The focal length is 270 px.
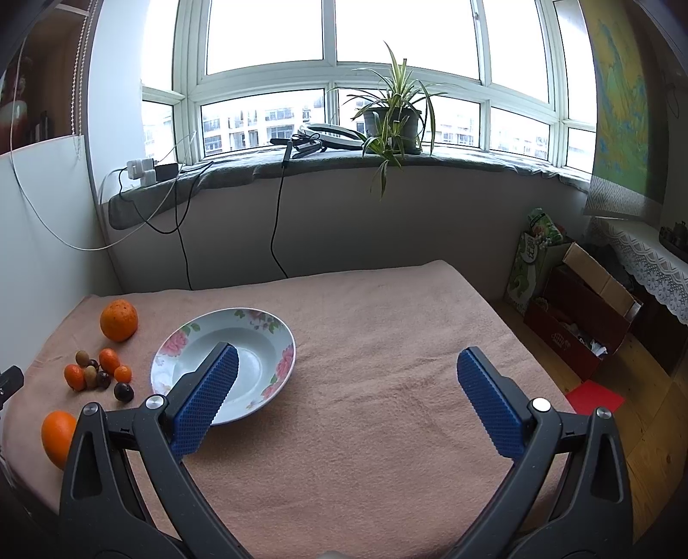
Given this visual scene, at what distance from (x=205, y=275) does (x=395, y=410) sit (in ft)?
1.693

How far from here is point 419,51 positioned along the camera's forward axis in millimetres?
996

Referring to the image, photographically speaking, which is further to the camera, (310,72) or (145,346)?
(310,72)

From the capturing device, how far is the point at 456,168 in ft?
1.807

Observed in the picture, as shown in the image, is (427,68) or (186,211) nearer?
(186,211)

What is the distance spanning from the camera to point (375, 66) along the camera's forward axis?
100.7 centimetres

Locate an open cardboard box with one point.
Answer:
[580, 327]

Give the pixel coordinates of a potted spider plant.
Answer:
[393, 118]

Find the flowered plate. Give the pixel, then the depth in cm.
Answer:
(275, 340), 29.3 cm

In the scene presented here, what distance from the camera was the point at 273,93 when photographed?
1.034m

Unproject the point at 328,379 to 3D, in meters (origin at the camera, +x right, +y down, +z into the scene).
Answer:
(-0.019, 0.115, 0.267)

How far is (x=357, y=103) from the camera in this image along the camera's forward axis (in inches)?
43.76

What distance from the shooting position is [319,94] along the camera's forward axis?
42.28 inches

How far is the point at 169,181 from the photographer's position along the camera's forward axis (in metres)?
0.467

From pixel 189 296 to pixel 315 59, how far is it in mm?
1191

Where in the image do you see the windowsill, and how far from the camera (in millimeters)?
(472, 161), 549 millimeters

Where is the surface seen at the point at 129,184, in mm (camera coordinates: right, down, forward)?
(-577, -232, 501)

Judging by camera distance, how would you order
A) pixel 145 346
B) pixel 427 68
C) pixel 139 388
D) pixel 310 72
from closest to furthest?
pixel 139 388
pixel 145 346
pixel 310 72
pixel 427 68

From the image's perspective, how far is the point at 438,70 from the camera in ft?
3.458

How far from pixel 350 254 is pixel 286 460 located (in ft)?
1.537

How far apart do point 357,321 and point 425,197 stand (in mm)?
364
